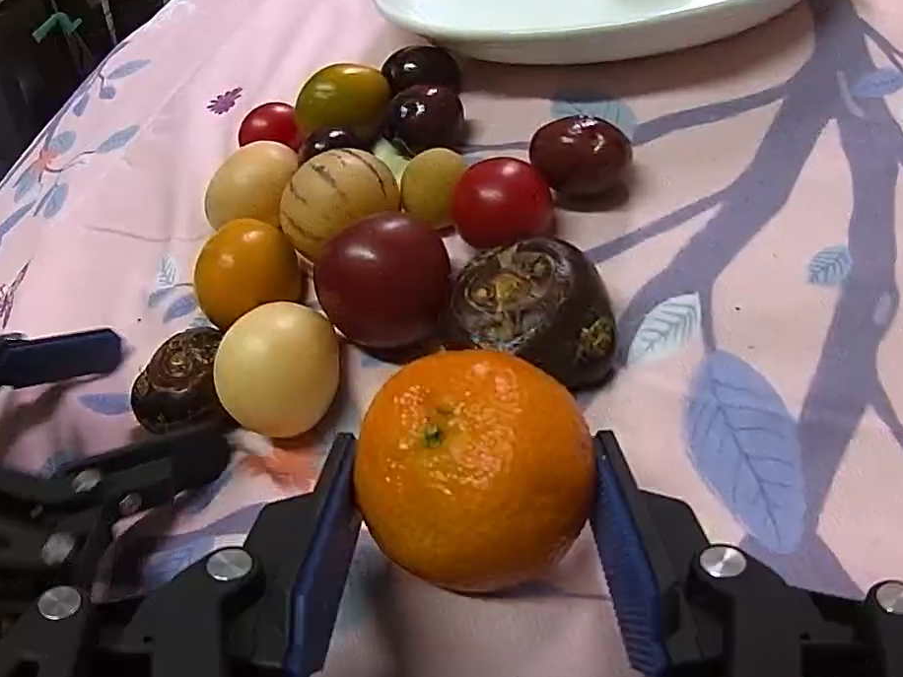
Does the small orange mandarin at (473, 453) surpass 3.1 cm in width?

yes

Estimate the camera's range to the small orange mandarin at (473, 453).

9.6 cm

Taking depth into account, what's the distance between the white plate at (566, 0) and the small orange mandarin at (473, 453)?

25.5 cm

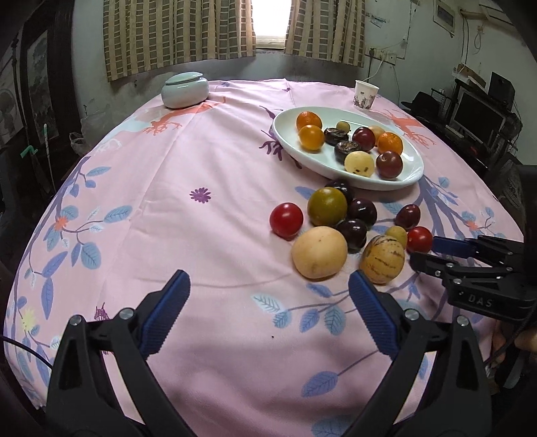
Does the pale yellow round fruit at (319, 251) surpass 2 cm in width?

yes

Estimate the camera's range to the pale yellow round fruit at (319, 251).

14.9 cm

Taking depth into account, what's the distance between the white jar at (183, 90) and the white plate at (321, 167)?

43.9 cm

